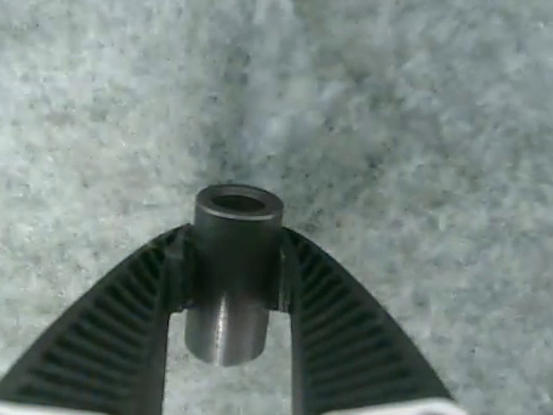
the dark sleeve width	0.019 metres
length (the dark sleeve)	0.038 metres
